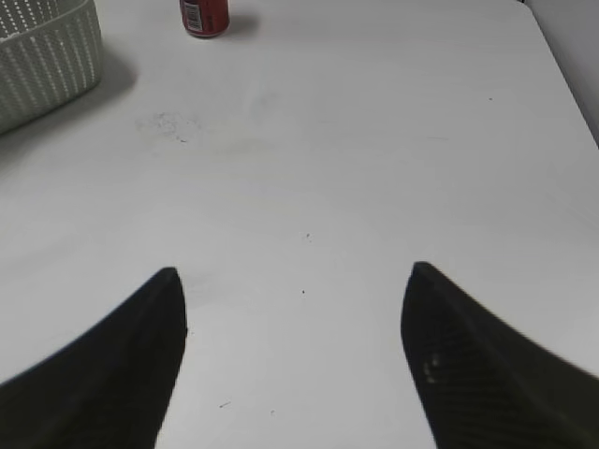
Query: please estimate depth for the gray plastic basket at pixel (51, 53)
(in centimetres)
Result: 43.0
